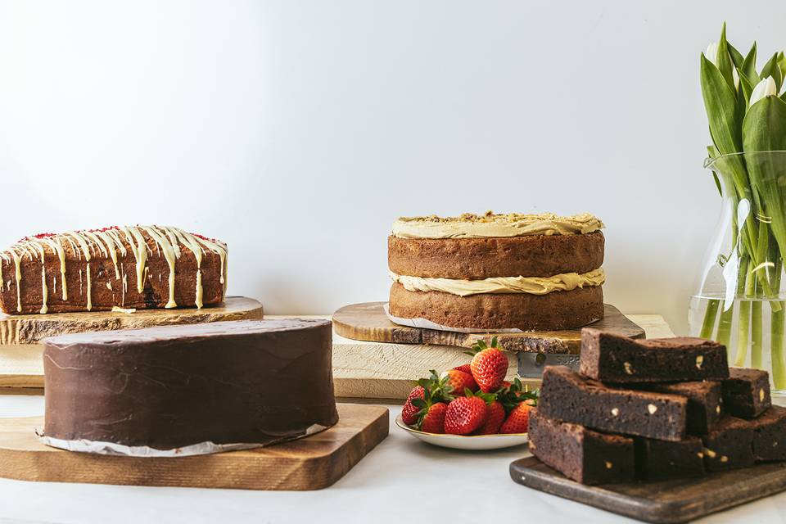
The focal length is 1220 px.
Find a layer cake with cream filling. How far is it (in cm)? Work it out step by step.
Location: (498, 270)
Edge pixels: (390, 268), (604, 273)
Size in the image = sqrt((604 - 390)^2 + (273 - 268)^2) = 214 px
Actual size ≈ 21.2 cm
Distance from the camera = focal length * actual size / size in the image = 1220 * 21.2 / 214 = 120.9 cm
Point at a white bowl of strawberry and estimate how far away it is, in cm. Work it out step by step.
Location: (471, 404)
Edge pixels: (395, 421), (536, 393)
Size in the image = sqrt((536 - 395)^2 + (421 - 393)^2) = 144 px
Actual size ≈ 12.2 cm
Distance from the camera = focal length * actual size / size in the image = 1220 * 12.2 / 144 = 103.4 cm
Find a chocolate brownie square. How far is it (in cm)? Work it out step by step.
Location: (610, 407)
Edge pixels: (541, 390), (684, 423)
Size in the image = sqrt((684 - 541)^2 + (423 - 390)^2) = 147 px
Actual size ≈ 10.8 cm
Distance from the camera = focal length * actual size / size in the image = 1220 * 10.8 / 147 = 89.6 cm
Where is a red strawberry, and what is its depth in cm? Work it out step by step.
Location: (489, 365)
Edge pixels: (485, 342), (491, 391)
Size in the image = sqrt((491 - 485)^2 + (391 - 342)^2) = 49 px
Actual size ≈ 4.2 cm
Distance from the camera = focal length * actual size / size in the image = 1220 * 4.2 / 49 = 104.6 cm
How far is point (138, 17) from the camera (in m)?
1.56
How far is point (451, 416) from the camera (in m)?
1.02
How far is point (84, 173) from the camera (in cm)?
159.2
